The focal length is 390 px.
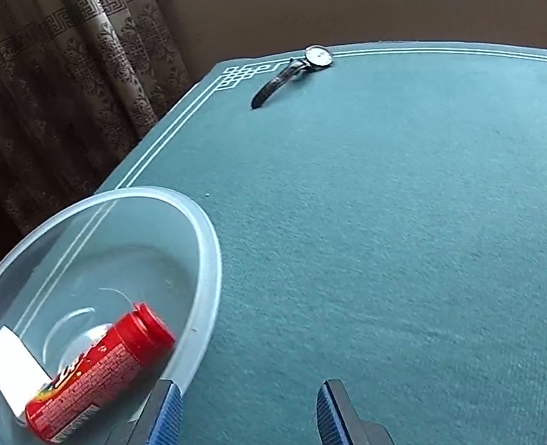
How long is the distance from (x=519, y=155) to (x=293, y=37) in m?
0.574

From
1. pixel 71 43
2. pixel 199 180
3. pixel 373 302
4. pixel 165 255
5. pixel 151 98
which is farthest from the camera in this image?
pixel 151 98

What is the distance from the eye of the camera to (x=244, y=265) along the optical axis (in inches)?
8.86

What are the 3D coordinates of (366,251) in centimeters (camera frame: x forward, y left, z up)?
(20.6, -5.0, -1.5)

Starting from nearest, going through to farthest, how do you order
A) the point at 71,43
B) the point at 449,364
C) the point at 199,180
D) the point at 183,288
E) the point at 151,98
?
the point at 449,364
the point at 183,288
the point at 199,180
the point at 71,43
the point at 151,98

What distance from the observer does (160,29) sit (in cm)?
72.8

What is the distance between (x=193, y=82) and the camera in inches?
32.91

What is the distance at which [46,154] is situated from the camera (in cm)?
80.1

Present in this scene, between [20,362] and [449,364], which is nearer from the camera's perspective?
[449,364]

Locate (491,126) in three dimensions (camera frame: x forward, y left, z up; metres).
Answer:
(0.260, -0.164, 0.079)

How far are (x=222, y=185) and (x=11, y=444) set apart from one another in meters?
0.235

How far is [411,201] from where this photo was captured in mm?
225

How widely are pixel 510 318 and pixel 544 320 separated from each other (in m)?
0.018

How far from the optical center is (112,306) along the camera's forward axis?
23.2 cm

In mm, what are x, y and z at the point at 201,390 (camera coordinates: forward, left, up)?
(171, 34, -79)

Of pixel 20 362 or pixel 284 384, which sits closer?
pixel 284 384

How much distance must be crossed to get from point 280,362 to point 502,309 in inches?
4.28

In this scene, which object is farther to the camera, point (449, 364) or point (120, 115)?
point (120, 115)

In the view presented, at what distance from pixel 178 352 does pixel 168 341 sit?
0.028 metres

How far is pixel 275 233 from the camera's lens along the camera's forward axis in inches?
9.36

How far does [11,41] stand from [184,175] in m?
0.674

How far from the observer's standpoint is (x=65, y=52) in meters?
0.660

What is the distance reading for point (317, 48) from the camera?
0.419 metres
